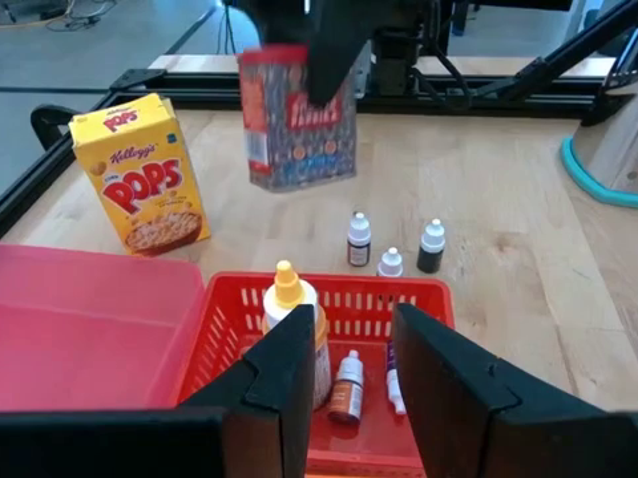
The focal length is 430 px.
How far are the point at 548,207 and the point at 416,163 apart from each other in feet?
0.43

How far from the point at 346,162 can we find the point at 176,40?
3.35 m

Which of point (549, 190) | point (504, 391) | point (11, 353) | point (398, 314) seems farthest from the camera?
point (549, 190)

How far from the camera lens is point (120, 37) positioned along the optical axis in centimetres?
321.4

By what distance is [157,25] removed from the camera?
3376mm

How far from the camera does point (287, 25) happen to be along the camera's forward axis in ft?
0.95

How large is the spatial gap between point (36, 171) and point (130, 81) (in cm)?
20.4

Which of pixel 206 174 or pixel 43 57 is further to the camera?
pixel 43 57

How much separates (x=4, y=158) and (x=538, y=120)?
2411mm

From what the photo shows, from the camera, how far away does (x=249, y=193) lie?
1.420ft

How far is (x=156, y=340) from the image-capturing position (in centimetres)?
31.3

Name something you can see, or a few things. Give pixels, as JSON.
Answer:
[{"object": "yellow cap", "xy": [285, 300]}]

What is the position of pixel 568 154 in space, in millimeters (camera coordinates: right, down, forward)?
(252, -85, 439)

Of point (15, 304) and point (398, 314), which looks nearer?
point (398, 314)

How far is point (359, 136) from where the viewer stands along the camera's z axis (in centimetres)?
49.9

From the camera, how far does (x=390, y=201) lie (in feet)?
1.36

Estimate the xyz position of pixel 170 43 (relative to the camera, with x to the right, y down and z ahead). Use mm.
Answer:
(-1072, -1416, 3088)

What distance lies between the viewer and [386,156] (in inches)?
18.38
